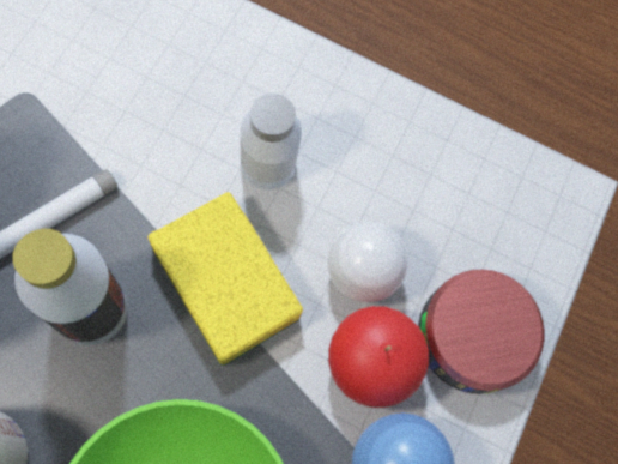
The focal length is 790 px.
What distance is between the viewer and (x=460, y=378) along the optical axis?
0.533 m

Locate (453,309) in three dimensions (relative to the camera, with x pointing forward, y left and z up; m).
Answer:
(0.544, -0.100, -0.054)

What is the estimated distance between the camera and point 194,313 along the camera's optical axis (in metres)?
0.532

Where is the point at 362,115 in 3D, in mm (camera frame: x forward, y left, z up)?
(619, -42, 92)

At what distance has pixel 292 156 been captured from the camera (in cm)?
54.9

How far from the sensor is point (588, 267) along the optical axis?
54.19 inches

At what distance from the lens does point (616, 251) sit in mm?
1390

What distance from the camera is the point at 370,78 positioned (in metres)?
0.630

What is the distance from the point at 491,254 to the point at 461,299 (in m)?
0.065

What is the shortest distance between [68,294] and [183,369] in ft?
0.437

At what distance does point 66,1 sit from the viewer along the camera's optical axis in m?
0.626

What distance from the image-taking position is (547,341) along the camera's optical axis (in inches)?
22.82

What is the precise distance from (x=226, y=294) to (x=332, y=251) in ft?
0.255

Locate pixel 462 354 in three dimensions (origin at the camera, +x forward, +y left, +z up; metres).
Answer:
(0.536, -0.105, -0.083)

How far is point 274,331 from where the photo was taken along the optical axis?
1.785 ft
